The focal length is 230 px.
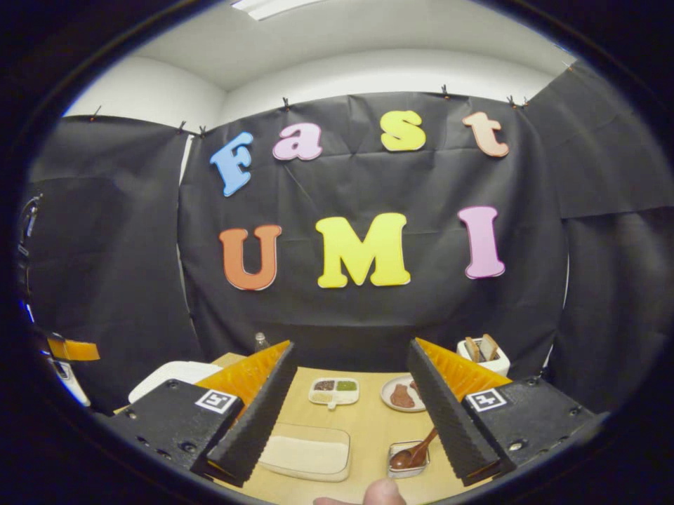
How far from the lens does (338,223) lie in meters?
0.901

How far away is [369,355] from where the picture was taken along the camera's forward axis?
0.821 m

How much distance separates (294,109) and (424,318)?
1.280m

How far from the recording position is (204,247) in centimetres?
97.6

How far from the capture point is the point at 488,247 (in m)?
0.744

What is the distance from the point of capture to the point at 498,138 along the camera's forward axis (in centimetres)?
75.1

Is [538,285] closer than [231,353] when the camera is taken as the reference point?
Yes

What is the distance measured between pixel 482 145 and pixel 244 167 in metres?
1.141

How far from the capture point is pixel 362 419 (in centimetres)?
45.6

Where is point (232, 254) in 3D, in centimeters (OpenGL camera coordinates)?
(-47.9, -0.7, -94.9)

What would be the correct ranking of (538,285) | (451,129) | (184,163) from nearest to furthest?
(538,285)
(451,129)
(184,163)

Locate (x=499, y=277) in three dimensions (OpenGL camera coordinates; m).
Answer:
(0.645, -0.110, -0.723)

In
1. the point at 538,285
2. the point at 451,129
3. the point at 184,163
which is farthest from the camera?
the point at 184,163

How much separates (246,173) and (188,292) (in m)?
0.744

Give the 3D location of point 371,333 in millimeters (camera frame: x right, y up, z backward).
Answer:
(131, -361, -825)

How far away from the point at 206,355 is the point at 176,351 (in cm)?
21.7

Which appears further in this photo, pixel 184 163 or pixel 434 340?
pixel 184 163

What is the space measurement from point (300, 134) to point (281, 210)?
444 millimetres

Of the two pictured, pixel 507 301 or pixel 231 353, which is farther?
pixel 231 353

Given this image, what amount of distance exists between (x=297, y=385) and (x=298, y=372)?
0.096m

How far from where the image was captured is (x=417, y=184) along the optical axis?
846mm

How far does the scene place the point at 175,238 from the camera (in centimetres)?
89.9

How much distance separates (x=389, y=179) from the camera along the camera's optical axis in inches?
34.10
